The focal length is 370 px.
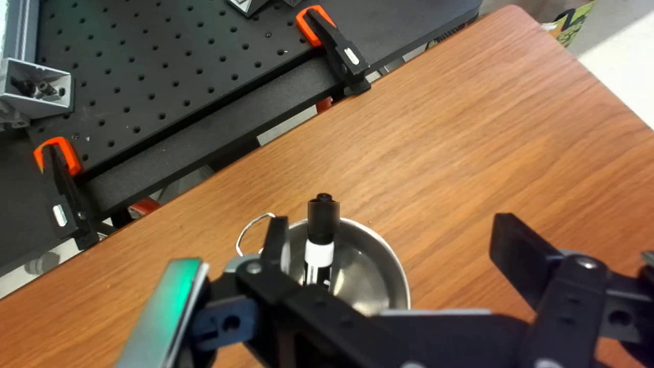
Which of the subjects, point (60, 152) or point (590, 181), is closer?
point (590, 181)

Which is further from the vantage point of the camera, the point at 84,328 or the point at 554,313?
the point at 84,328

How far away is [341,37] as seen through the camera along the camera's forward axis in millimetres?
321

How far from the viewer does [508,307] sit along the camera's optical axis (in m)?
0.272

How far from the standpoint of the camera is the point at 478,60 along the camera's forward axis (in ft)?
1.099

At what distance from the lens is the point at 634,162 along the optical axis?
0.984 feet

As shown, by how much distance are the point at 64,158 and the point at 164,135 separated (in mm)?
84

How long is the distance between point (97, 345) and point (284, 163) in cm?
19.4

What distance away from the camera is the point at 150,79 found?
1.167 ft

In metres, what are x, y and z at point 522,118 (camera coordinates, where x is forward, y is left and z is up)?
(0.316, -0.165, 0.056)

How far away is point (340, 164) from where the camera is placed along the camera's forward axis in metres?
0.311

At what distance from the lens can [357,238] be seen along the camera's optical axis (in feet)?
0.770

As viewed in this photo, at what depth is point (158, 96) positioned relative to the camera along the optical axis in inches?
13.74

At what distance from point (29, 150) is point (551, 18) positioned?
90.4 cm

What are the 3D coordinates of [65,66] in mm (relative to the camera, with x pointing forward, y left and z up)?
(369, 257, 117)

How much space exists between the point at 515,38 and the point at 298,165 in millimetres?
229

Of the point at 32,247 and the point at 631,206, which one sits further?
the point at 32,247

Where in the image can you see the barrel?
[319,256]
